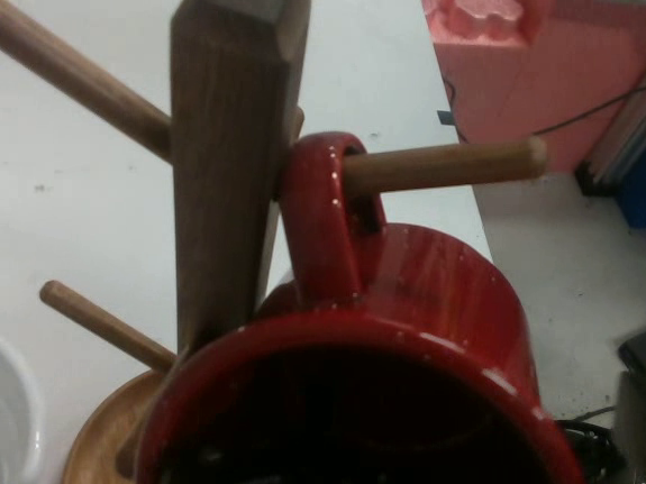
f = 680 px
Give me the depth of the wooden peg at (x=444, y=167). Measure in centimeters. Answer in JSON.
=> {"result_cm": 14.6}
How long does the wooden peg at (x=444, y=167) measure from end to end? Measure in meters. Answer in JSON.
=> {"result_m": 0.043}
